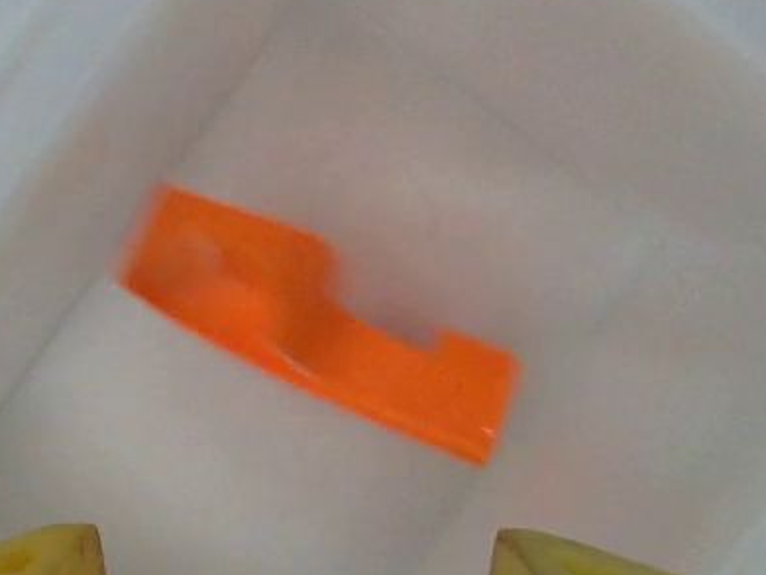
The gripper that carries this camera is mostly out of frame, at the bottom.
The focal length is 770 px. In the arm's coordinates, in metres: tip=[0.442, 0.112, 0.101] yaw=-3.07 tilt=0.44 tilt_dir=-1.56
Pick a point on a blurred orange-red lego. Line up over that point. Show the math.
Blurred orange-red lego: pixel (323, 324)
Going straight down, the gripper lands at: (288, 428)
Error right in the image: about 0.007 m
Error up in the image: about 0.025 m
Image right, in the arm's axes = (cos(yaw), sin(yaw)) = (cos(-3.07), sin(-3.07)) = (-0.997, -0.072)
Image up, in the arm's axes = (-sin(yaw), cos(yaw)) = (0.072, -0.997)
Move = error right * image right + error up * image up = 0.007 * (-0.997, -0.072) + 0.025 * (0.072, -0.997) = (-0.005, -0.025) m
Target = tip + move = (0.442, 0.112) + (-0.005, -0.025) = (0.437, 0.087) m
Distance to move = sqrt((-0.005)^2 + (-0.025)^2) = 0.025 m
Lined up to begin with (within 0.02 m)? 0.025 >= 0.02, so no
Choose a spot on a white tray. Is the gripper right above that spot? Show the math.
White tray: pixel (40, 193)
Going straight down, the gripper lands at: (288, 428)
Error right in the image: about -0.034 m
Error up in the image: about 0.046 m
Image right, in the arm's axes = (cos(yaw), sin(yaw)) = (cos(-3.07), sin(-3.07)) = (-0.997, -0.072)
Image up, in the arm's axes = (-sin(yaw), cos(yaw)) = (0.072, -0.997)
Move = error right * image right + error up * image up = -0.034 * (-0.997, -0.072) + 0.046 * (0.072, -0.997) = (0.037, -0.043) m
Target = tip + move = (0.442, 0.112) + (0.037, -0.043) = (0.479, 0.069) m
Distance to move = sqrt(0.037^2 + (-0.043)^2) = 0.057 m
Lined up (within 0.02 m)? 0.057 >= 0.02, so no
